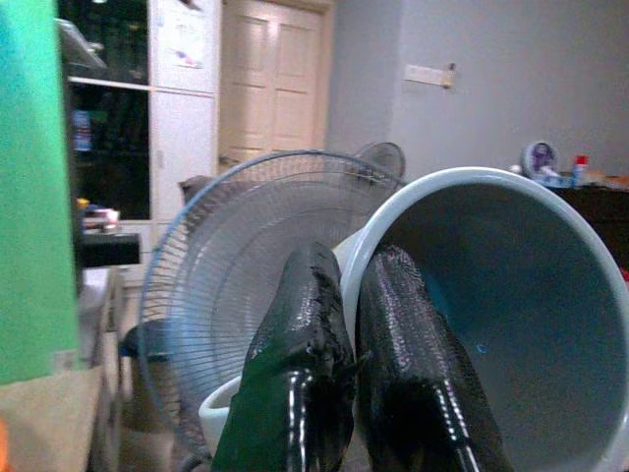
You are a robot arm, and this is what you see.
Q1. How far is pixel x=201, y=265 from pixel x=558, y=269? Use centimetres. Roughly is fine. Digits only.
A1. 42

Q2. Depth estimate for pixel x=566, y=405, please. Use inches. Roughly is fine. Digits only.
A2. 4

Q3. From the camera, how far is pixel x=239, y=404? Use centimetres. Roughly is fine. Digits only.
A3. 6

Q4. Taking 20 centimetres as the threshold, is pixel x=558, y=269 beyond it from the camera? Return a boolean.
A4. false

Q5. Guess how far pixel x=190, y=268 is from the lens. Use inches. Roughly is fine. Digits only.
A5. 18

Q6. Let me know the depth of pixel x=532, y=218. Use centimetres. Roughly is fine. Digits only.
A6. 9

